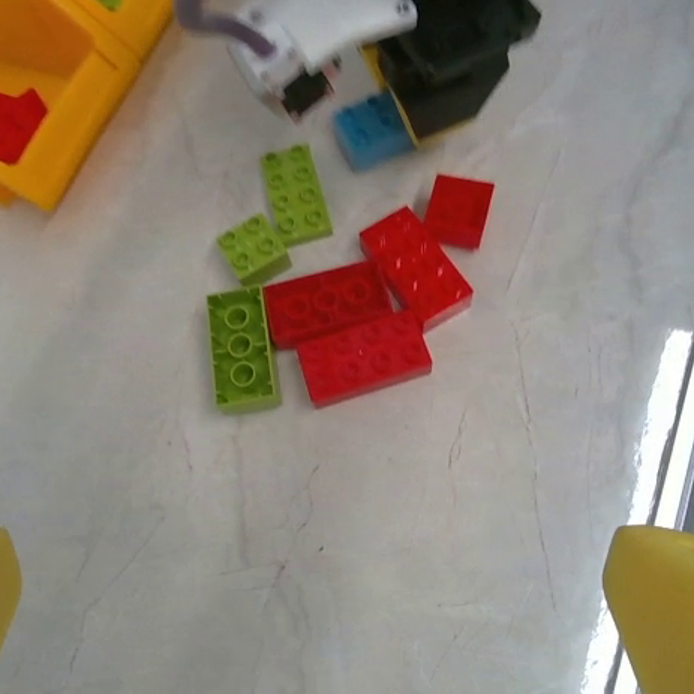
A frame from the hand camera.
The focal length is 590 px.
Dragging a cursor across the photo from the right edge to the left edge, which would it pass first, the blue brick @ (372, 135) or the long lime green brick @ (243, 355)?
The blue brick

If the blue brick @ (372, 135) were nudged slightly to the left in the image, would the gap between it and the long lime green brick @ (243, 355) in the photo shrink?
Yes

